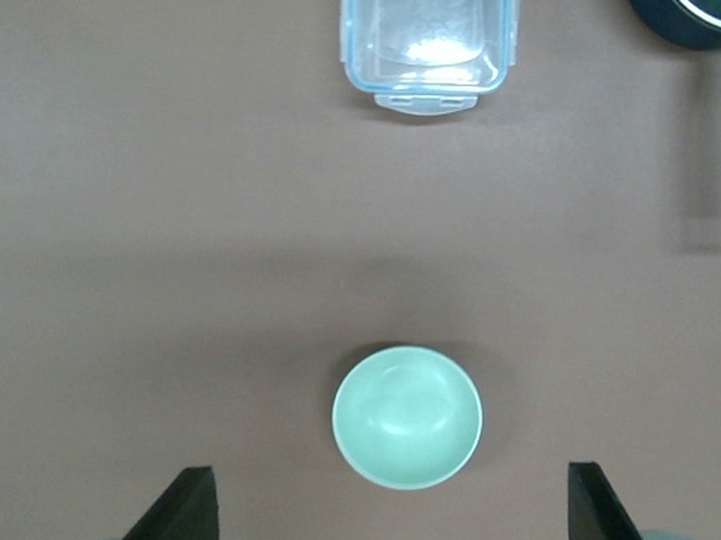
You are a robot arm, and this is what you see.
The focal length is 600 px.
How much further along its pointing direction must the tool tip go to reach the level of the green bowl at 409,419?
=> around 16 in
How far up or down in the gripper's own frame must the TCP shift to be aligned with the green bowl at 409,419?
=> 6 in down
